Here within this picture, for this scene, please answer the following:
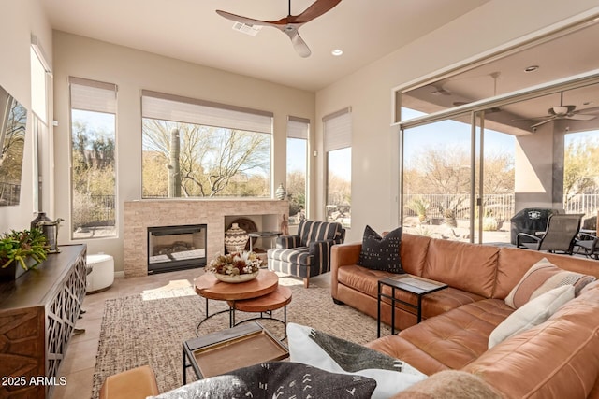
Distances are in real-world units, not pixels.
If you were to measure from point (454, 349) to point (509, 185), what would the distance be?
275 centimetres

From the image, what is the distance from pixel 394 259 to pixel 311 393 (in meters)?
2.64

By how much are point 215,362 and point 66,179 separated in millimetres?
4102

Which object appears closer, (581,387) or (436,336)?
(581,387)

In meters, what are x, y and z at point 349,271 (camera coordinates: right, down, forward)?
(0.54, 0.77, 3.12)

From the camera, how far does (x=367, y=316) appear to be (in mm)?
2967

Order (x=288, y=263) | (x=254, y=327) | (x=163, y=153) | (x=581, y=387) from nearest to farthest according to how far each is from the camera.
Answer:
(x=581, y=387) < (x=254, y=327) < (x=288, y=263) < (x=163, y=153)

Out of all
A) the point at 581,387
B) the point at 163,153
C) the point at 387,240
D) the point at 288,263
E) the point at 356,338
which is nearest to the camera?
the point at 581,387

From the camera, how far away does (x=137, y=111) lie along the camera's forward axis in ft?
14.9

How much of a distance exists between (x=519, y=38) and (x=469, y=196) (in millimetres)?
1849

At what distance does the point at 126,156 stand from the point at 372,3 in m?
4.02

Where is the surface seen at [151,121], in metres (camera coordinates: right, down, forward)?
(-2.40, -1.26, 4.72)

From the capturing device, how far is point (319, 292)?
371cm

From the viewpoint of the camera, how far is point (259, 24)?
10.0 ft

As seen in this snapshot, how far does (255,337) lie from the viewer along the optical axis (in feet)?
5.15

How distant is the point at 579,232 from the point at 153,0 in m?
5.26

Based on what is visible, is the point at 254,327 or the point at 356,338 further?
the point at 356,338

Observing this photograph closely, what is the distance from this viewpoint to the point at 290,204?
6219 millimetres

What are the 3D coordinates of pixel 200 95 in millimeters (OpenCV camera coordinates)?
(-1721, -1811, 5090)

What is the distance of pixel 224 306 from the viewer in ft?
10.7

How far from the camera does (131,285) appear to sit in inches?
158

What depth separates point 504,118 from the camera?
3500 millimetres

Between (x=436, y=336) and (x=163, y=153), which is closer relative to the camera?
(x=436, y=336)
